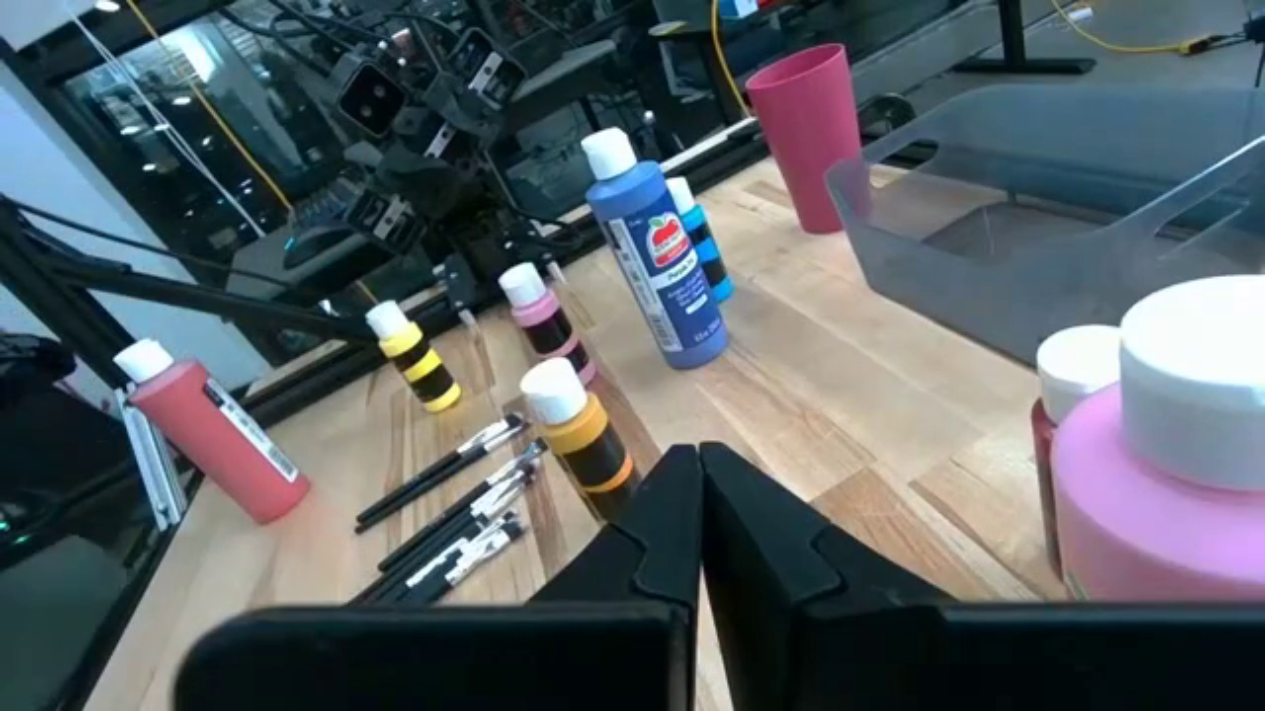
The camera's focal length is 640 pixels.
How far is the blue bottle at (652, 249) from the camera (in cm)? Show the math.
Real size ≈ 16.6 cm
Opposite edges: (601, 132), (702, 364)
Size in pixels = √((702 − 601)² + (364 − 132)²) = 253 px
Distance = focal length × real size / size in pixels = 640 × 16.6 / 253 = 42.0 cm
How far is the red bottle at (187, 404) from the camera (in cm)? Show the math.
Real size ≈ 16.7 cm
Opposite edges: (128, 346), (292, 509)
Size in pixels = √((292 − 128)² + (509 − 346)²) = 231 px
Distance = focal length × real size / size in pixels = 640 × 16.7 / 231 = 46.3 cm
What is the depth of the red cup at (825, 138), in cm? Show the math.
Real size ≈ 6.4 cm
Opposite edges: (774, 157), (856, 127)
Size in pixels = √((856 − 774)² + (157 − 127)²) = 87 px
Distance = focal length × real size / size in pixels = 640 × 6.4 / 87 = 47.1 cm
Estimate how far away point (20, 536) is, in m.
0.664
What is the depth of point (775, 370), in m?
0.410
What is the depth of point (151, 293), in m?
0.603
